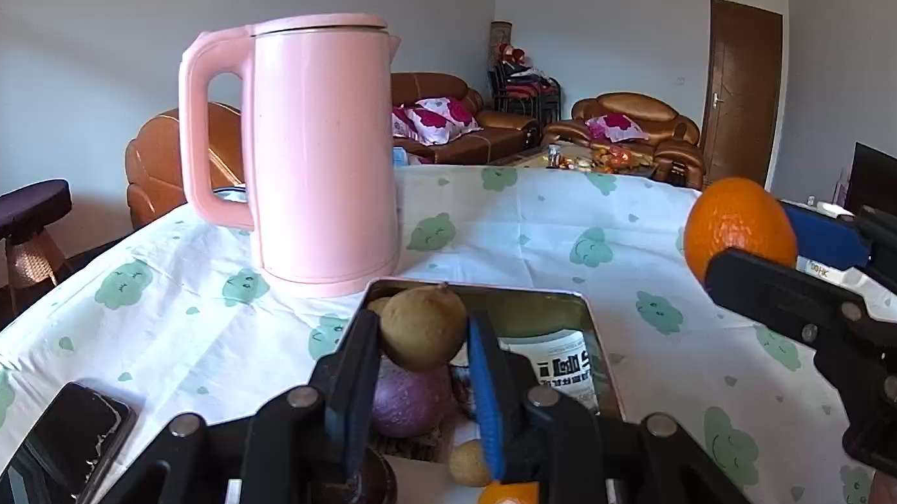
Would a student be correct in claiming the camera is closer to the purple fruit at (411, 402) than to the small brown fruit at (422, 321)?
No
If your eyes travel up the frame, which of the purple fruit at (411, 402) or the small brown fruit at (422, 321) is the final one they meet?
The small brown fruit
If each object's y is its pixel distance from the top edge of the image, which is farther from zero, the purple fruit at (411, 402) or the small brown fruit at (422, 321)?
The purple fruit
